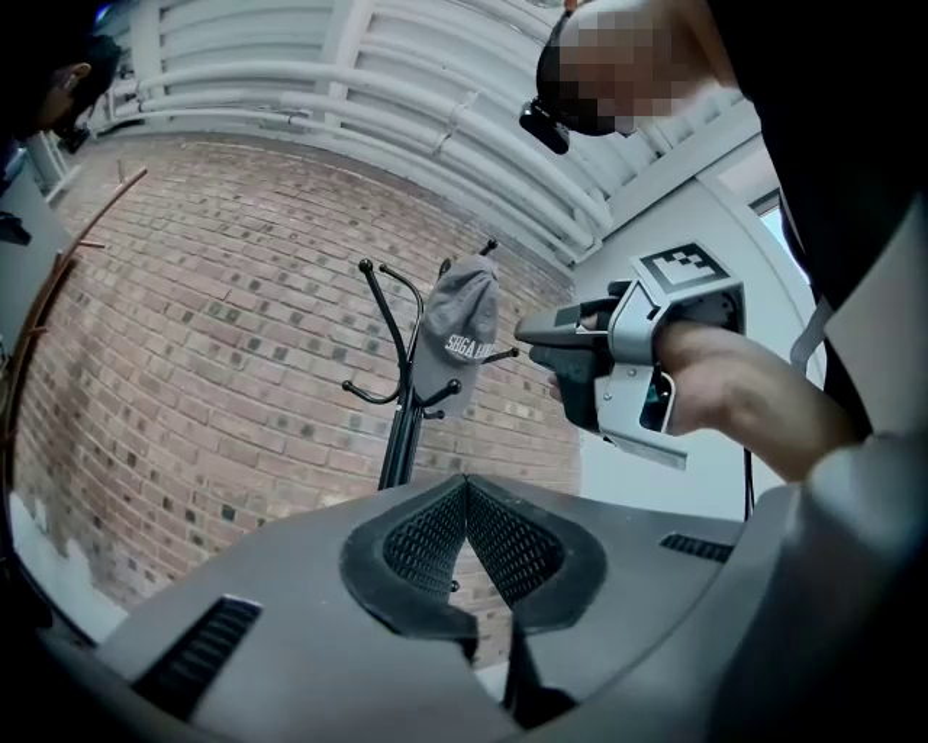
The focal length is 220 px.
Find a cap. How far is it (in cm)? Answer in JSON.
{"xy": [461, 308], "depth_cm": 31.2}
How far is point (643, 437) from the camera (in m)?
0.105
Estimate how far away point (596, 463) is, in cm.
90.9
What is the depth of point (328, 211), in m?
0.689
